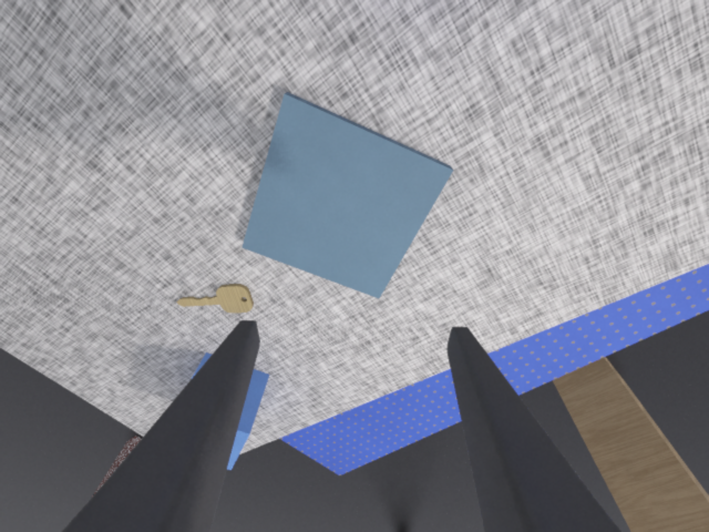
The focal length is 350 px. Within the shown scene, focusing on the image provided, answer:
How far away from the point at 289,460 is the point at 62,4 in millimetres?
2243

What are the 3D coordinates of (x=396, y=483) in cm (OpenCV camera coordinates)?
(24.6, 128.7, 207.9)

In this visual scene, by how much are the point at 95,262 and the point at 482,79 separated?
9.44 inches

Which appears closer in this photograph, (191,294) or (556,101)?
(556,101)

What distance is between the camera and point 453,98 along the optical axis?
6.24 inches

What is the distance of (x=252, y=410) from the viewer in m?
0.236

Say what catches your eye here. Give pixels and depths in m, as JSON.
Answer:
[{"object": "key", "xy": [224, 298], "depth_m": 0.224}, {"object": "tile", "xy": [340, 197], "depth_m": 0.179}]

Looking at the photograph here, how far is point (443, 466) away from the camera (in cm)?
195.1

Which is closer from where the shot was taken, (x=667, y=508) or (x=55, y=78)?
(x=55, y=78)

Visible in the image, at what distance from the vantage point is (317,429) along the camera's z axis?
0.985 feet

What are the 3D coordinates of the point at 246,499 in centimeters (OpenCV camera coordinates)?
(-70.3, 151.8, 228.8)

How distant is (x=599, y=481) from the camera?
6.373 feet

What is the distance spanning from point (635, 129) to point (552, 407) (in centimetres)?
182.7

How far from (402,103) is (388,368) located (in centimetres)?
17.5

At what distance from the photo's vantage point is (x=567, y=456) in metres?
1.835

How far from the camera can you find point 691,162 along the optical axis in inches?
6.58

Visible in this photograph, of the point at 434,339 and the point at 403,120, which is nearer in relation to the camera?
the point at 403,120

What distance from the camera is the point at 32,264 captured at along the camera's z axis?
222 millimetres
